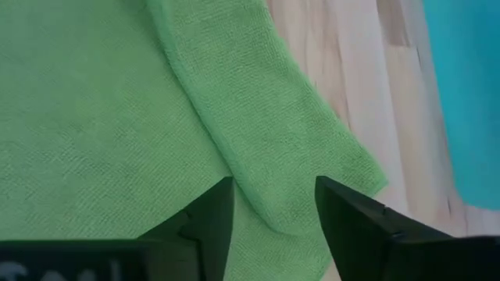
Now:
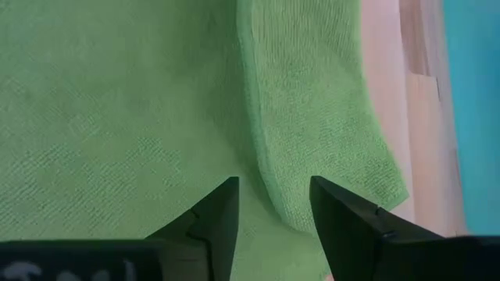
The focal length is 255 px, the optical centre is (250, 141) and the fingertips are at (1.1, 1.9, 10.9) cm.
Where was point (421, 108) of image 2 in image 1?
[403, 80]
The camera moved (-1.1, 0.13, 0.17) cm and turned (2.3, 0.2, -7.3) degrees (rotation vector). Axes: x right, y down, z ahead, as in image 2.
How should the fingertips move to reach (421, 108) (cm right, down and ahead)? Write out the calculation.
In image 1: (403, 80)
Lens distortion: small
Without the rotation = (403, 80) rotated by (-2.3, -0.2, 7.3) degrees = (406, 110)
Disparity in x = 406 - 421 = -15 px
Pixels from centre = 406 - 250 = 156 px
Depth = (focal length * move right - pixels from centre * move ahead) / disparity = (255 * (-1.1) - 156 * 0.17) / (-15) = (-280.5 - 26.52) / (-15) = -307.02 / (-15) = 20.5 cm
Right of the camera = (x - centre x) * depth / focal length = (421 - 250) * 20.5 / 255 = 13.7 cm
Down from the camera = (y - centre y) * depth / focal length = (108 - 141) * 20.5 / 255 = -2.7 cm
Offset = (right, down, depth) - fingertips = (13.7, -2.7, 20.5) - (1.1, 1.9, 10.9) = (12.6, -4.6, 9.6) cm
Between the fingers? no
